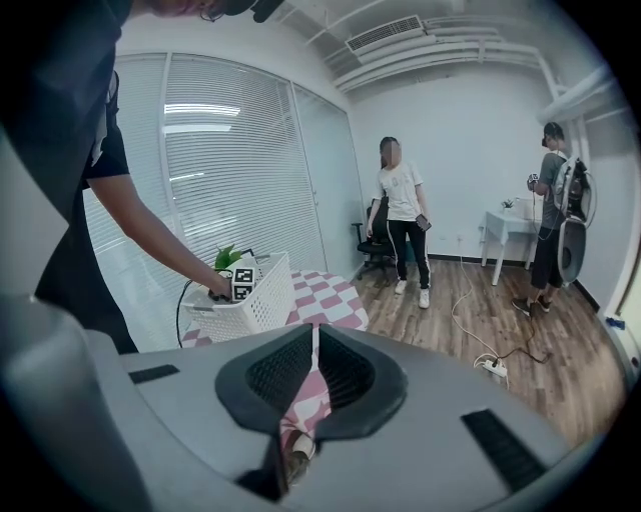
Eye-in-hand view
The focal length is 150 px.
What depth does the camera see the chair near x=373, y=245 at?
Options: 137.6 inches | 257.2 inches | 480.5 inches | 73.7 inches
73.7 inches
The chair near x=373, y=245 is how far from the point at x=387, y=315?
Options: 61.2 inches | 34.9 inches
34.9 inches
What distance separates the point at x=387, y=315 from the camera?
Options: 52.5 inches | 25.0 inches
52.5 inches
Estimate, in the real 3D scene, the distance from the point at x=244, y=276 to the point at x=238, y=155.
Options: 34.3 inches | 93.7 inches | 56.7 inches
34.3 inches
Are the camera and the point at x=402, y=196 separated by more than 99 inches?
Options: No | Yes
No
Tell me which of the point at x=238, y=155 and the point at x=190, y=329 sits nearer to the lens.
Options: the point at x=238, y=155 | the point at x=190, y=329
the point at x=190, y=329
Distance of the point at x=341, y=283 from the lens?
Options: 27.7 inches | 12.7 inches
27.7 inches
